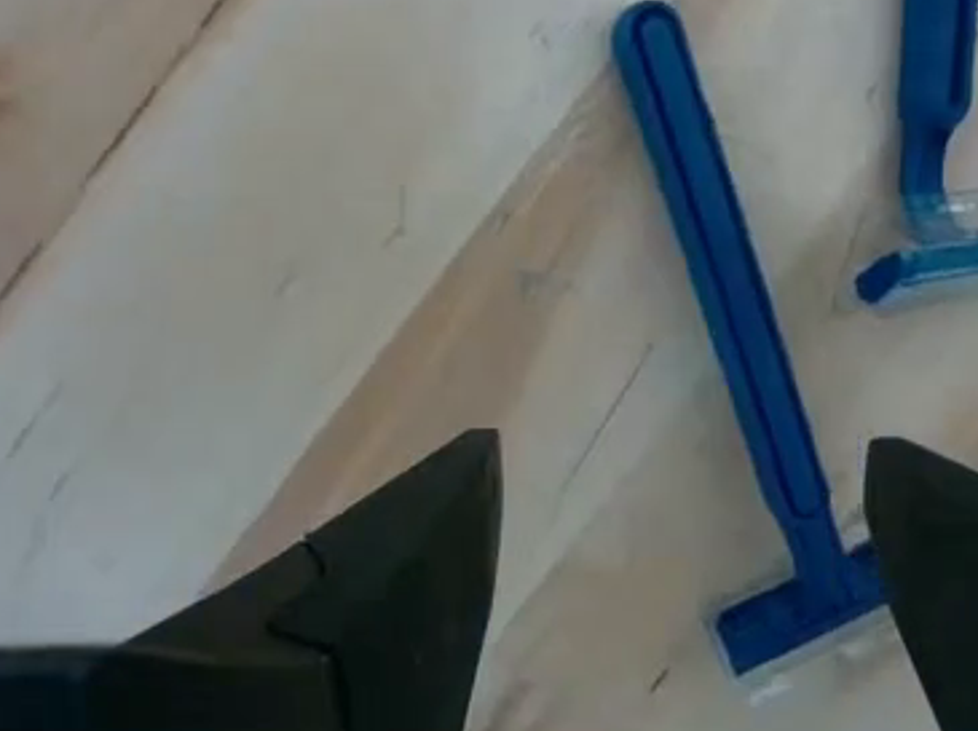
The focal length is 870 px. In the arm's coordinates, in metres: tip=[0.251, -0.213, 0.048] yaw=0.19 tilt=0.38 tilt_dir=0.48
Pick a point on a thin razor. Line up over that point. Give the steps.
Thin razor: at (740, 389)
Spot straight below the gripper: (583, 381)
Error right in the image: about 0.023 m
Error up in the image: about 0.000 m
Image right, in the arm's axes = (cos(yaw), sin(yaw)) = (cos(0.19), sin(0.19)) = (0.982, 0.189)
Image up, in the arm's axes = (-sin(yaw), cos(yaw)) = (-0.189, 0.982)
Move = error right * image right + error up * image up = 0.023 * (0.982, 0.189) + 0.000 * (-0.189, 0.982) = (0.023, 0.004) m
Target = tip + move = (0.251, -0.213) + (0.023, 0.004) = (0.274, -0.209) m
Length of the move = sqrt(0.023^2 + 0.004^2) = 0.023 m
Lined up already (within 0.02 m)? 0.023 >= 0.02, so no
